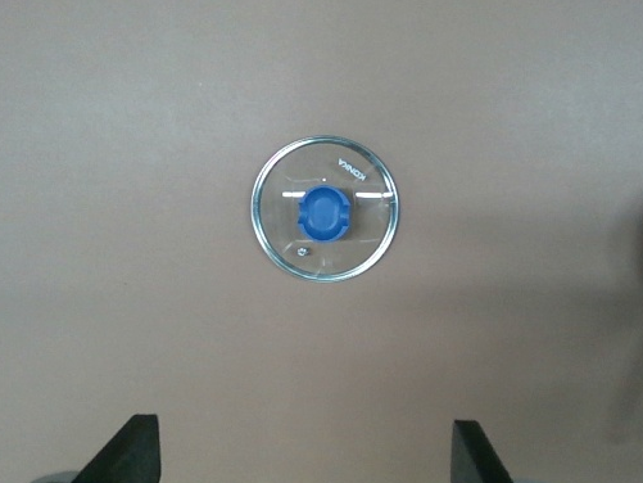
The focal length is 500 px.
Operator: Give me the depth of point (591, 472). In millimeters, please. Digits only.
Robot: 635
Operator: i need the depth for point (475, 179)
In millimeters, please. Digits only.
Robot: 582
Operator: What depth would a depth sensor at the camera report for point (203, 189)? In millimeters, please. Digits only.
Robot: 597
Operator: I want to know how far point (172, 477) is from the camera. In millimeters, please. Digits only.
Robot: 659
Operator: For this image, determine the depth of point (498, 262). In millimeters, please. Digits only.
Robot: 597
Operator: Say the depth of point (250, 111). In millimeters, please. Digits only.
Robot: 580
